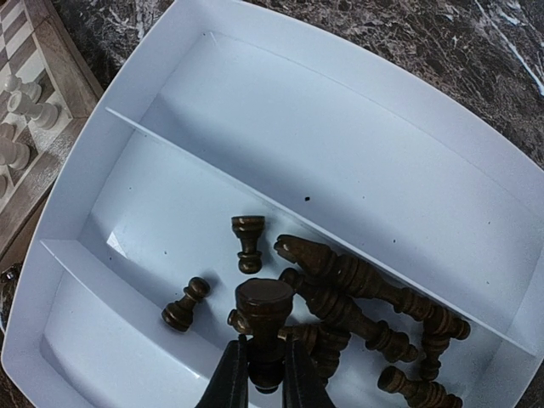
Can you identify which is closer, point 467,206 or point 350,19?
point 467,206

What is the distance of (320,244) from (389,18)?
153 mm

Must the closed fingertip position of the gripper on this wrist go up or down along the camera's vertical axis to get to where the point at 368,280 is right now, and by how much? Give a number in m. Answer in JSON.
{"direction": "up", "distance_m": 0.018}

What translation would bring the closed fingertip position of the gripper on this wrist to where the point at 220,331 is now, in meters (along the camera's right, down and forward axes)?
(-0.023, 0.014, 0.046)

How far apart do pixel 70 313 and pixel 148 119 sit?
13.3 centimetres

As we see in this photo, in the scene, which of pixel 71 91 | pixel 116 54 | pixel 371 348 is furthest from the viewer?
pixel 116 54

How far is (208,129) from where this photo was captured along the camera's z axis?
15.3 cm

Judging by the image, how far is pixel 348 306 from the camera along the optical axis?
0.121 meters

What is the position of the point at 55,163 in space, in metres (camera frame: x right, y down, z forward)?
(-0.121, -0.024, 0.138)

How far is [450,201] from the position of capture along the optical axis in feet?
0.442

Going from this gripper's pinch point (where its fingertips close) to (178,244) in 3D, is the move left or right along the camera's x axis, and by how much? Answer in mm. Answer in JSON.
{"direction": "left", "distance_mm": 45}

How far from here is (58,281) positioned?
151mm

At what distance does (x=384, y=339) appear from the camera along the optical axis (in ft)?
0.389

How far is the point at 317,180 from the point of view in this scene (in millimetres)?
144

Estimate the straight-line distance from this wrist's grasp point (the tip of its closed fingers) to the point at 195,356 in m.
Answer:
0.047

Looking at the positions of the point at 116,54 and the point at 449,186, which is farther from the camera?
the point at 116,54

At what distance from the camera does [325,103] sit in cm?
14.7

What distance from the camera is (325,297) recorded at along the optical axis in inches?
4.83

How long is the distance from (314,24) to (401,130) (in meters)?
0.085

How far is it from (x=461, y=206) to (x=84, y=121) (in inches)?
8.44

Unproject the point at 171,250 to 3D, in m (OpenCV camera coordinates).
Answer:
(-0.049, 0.024, 0.147)

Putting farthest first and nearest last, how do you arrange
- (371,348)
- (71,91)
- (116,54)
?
(116,54), (71,91), (371,348)

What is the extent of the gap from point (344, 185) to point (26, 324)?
211 millimetres

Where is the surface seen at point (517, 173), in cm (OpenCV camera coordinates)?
(13.4, -1.6, 11.3)

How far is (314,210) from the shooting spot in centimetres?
14.2

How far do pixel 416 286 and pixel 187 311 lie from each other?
10.6cm

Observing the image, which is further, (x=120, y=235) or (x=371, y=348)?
(x=120, y=235)
